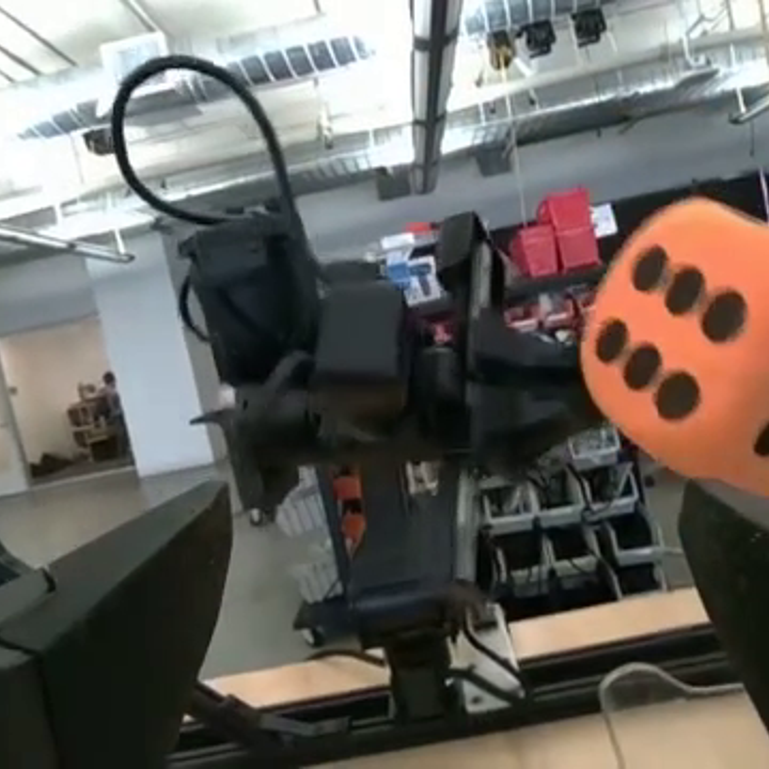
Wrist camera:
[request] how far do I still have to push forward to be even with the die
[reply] 104 mm.
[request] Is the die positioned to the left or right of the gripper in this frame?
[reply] Right.
